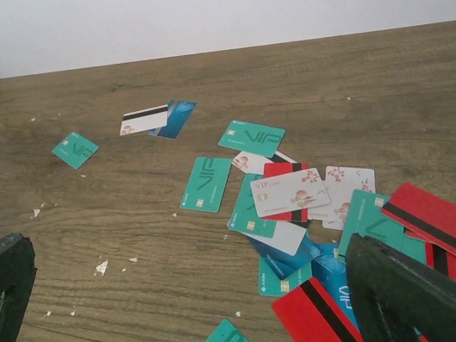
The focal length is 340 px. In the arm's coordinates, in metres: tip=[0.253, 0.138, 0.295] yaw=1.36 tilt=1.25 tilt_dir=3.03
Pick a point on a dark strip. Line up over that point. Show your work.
Dark strip: pixel (336, 325)
Where the gripper would land: below the picture
Offset right in the picture ≈ 0.059 m
Offset up in the picture ≈ 0.056 m
Picture right, in the arm's axes = (cos(yaw), sin(yaw)) = (cos(1.36), sin(1.36)) = (0.209, 0.978)
Picture up, in the arm's axes = (-sin(yaw), cos(yaw)) = (-0.978, 0.209)
Move = offset right * picture right + offset up * picture up = 0.059 * (0.209, 0.978) + 0.056 * (-0.978, 0.209) = (-0.042, 0.069) m
Target = tip + move = (0.253, 0.138) + (-0.042, 0.069) = (0.211, 0.207) m
Distance to move = sqrt((-0.042)^2 + 0.069^2) = 0.081 m
Lined up to begin with (within 0.02 m)? 0.081 >= 0.02, so no
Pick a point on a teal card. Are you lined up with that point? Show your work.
Teal card: pixel (204, 191)
Where the gripper would land: below the picture
Offset right in the picture ≈ -0.060 m
Offset up in the picture ≈ 0.227 m
Picture right, in the arm's axes = (cos(yaw), sin(yaw)) = (cos(1.36), sin(1.36)) = (0.209, 0.978)
Picture up, in the arm's axes = (-sin(yaw), cos(yaw)) = (-0.978, 0.209)
Move = offset right * picture right + offset up * picture up = -0.060 * (0.209, 0.978) + 0.227 * (-0.978, 0.209) = (-0.235, -0.011) m
Target = tip + move = (0.253, 0.138) + (-0.235, -0.011) = (0.018, 0.127) m
Distance to move = sqrt((-0.235)^2 + (-0.011)^2) = 0.235 m
Lined up (within 0.02 m)? 0.235 >= 0.02, so no
